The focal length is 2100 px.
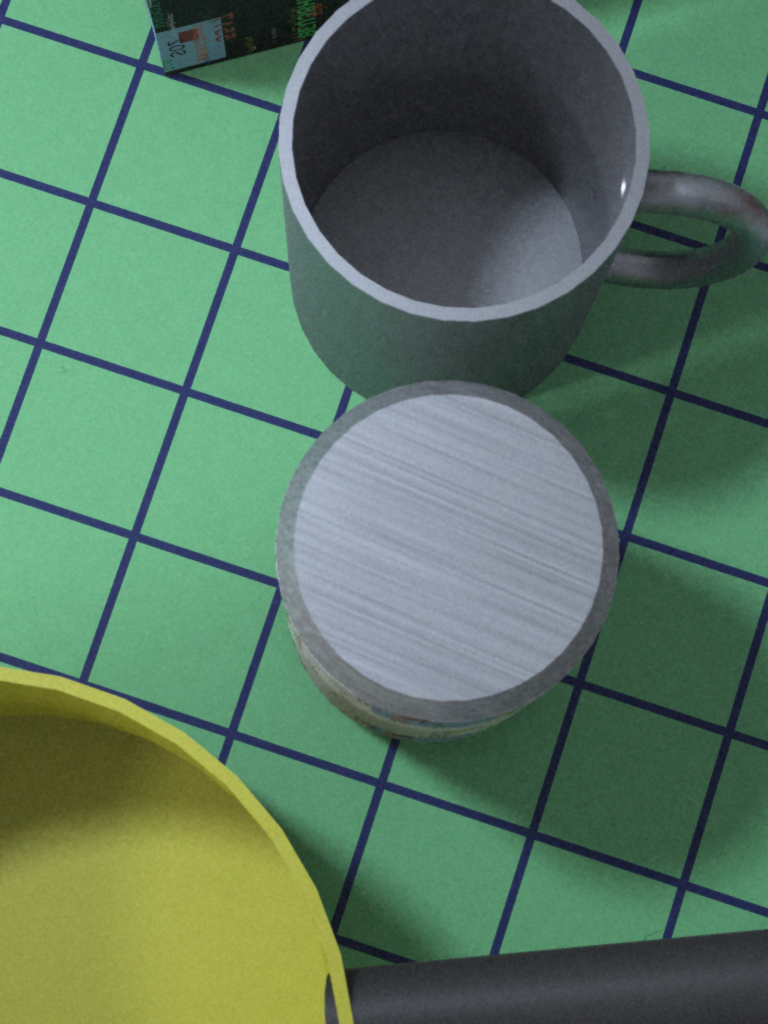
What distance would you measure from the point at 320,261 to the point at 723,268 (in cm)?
11.4

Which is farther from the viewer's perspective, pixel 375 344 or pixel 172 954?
pixel 172 954

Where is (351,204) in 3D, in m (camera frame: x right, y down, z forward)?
(-0.009, -0.083, 0.568)

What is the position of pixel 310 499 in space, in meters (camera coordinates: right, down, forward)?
(-0.016, -0.003, 0.449)

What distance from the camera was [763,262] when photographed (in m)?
0.57

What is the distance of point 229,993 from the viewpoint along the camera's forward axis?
536 millimetres

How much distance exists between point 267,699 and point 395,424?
0.13 meters

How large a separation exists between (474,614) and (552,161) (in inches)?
6.33

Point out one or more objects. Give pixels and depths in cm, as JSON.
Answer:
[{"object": "can", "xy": [444, 558], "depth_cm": 44.7}]

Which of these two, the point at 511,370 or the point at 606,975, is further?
the point at 511,370

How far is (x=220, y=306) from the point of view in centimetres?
56.8

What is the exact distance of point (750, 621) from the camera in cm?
55.7

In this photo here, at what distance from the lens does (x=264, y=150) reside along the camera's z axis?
22.61 inches

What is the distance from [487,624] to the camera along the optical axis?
445 mm

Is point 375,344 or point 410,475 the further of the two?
point 375,344

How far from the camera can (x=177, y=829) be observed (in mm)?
542

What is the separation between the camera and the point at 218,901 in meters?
0.54

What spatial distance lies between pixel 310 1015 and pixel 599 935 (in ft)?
0.25
